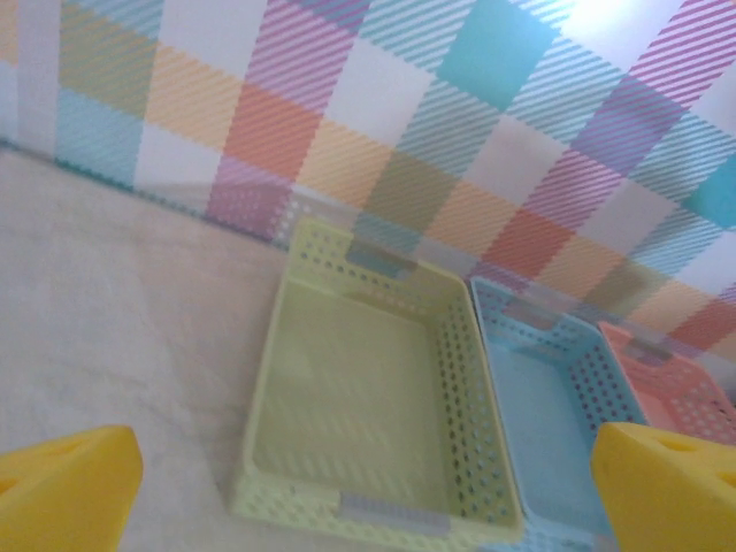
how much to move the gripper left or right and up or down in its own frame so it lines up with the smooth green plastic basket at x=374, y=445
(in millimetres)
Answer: Move 12 millimetres to the right and 246 millimetres down.
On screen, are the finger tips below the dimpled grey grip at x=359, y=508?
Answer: No.
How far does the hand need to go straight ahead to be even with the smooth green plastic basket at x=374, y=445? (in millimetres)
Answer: 234 millimetres.
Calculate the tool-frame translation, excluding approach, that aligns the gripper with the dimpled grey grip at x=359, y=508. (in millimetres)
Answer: The sideways and vertical offset from the gripper's axis to the dimpled grey grip at x=359, y=508 is 2 millimetres to the left and 177 millimetres down.
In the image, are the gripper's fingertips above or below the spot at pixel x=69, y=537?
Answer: The gripper's fingertips appear above the spot at pixel x=69, y=537 in the image.
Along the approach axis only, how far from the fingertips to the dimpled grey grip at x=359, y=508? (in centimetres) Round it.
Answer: 12 centimetres.
